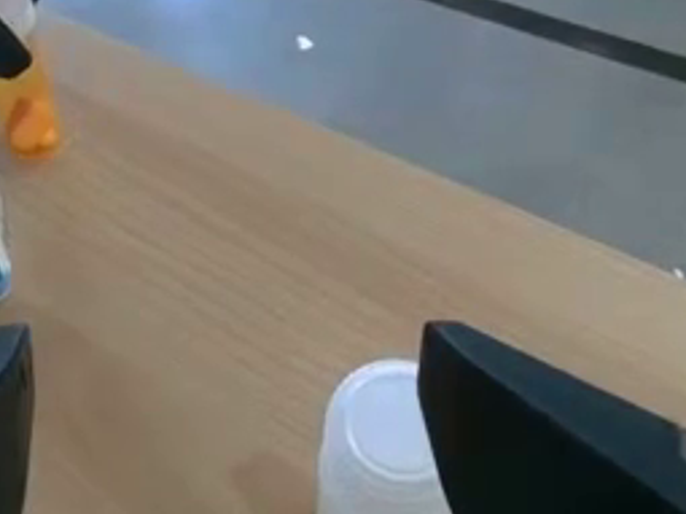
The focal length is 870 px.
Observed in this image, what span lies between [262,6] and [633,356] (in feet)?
5.648

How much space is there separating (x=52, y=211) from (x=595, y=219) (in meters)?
1.359

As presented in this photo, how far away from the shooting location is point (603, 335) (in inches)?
10.88

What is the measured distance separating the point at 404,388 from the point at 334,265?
0.100 metres

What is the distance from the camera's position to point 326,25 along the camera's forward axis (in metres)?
1.842

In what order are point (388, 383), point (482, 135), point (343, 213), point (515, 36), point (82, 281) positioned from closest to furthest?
point (388, 383), point (82, 281), point (343, 213), point (482, 135), point (515, 36)

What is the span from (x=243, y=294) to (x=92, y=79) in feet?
0.392

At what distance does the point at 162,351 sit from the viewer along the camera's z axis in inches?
10.31

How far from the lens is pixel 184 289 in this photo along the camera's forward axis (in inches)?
10.85

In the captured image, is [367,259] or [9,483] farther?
[367,259]

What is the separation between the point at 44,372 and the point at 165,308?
0.042 m

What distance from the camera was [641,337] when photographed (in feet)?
0.907

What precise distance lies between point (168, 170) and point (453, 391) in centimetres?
22.0

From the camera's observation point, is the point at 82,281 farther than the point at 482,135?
No

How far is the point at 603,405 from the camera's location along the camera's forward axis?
8.9 cm

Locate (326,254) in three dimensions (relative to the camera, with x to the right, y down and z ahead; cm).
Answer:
(-0.6, -0.1, 28.7)

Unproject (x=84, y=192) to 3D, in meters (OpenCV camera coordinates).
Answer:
(-0.090, -0.022, 0.296)

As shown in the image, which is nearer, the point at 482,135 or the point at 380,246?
the point at 380,246

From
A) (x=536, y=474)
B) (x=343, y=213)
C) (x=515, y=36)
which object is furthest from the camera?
(x=515, y=36)

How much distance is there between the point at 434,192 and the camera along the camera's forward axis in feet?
1.001

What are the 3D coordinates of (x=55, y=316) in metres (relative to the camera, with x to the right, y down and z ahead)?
(-0.091, 0.019, 0.267)

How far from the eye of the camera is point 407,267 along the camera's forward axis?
28.6 centimetres

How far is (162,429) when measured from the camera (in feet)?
0.811
